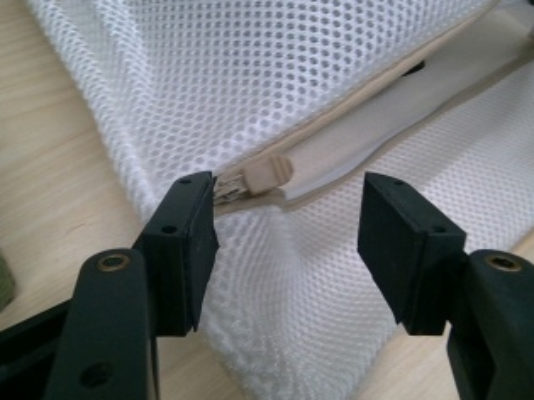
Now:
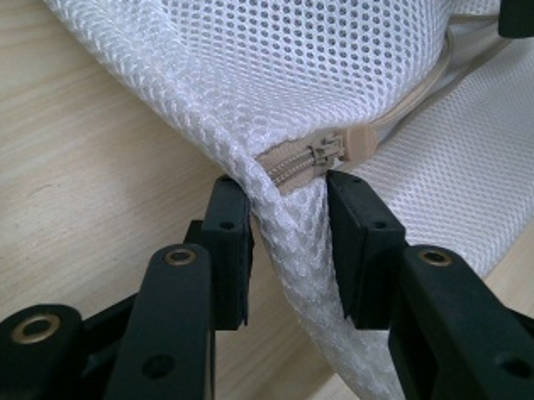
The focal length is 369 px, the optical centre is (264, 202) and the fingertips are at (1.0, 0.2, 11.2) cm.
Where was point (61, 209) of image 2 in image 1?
[93, 245]
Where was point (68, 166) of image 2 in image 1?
[99, 207]
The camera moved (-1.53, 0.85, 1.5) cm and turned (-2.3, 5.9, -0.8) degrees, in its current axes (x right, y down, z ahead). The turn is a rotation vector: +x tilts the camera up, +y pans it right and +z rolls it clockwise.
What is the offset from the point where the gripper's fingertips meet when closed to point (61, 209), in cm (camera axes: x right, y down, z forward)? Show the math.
Same point in image 1: (93, 245)
Lens distortion: small
Without the rotation = (93, 245) rotated by (2.3, -5.9, 0.8) degrees = (45, 229)
Disparity in y = 229 - 209 = 20 px
Pixels from centre = 229 - 202 = 27 px
Depth = (focal length * move down - pixels from centre * move ahead) / disparity = (369 * 0.85 - 27 * 1.5) / 20 = (313.65 - 40.5) / 20 = 273.15 / 20 = 13.7 cm
Right of the camera = (x - centre x) * depth / focal length = (61 - 264) * 13.7 / 369 = -7.5 cm
Down from the camera = (y - centre y) * depth / focal length = (209 - 202) * 13.7 / 369 = 0.3 cm
From the fingertips = (right, down, depth) - fingertips = (-7.5, 0.3, 13.7) - (1.0, 0.2, 11.2) = (-8.5, 0.1, 2.5) cm
Would the fingertips close on that exact spot? no
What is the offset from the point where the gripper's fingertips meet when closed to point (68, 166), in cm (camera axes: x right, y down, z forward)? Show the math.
Same point in image 1: (99, 207)
Lens distortion: small
Without the rotation = (99, 207) rotated by (2.3, -5.9, 0.8) degrees = (51, 189)
Disparity in y = 189 - 166 = 23 px
Pixels from centre = 189 - 202 = -13 px
Depth = (focal length * move down - pixels from centre * move ahead) / disparity = (369 * 0.85 - (-13) * 1.5) / 23 = (313.65 - (-19.5)) / 23 = 333.15 / 23 = 14.5 cm
Right of the camera = (x - centre x) * depth / focal length = (68 - 264) * 14.5 / 369 = -7.7 cm
Down from the camera = (y - centre y) * depth / focal length = (166 - 202) * 14.5 / 369 = -1.4 cm
From the fingertips = (right, down, depth) - fingertips = (-7.7, -1.4, 14.5) - (1.0, 0.2, 11.2) = (-8.7, -1.6, 3.3) cm
Would the fingertips close on that exact spot? no
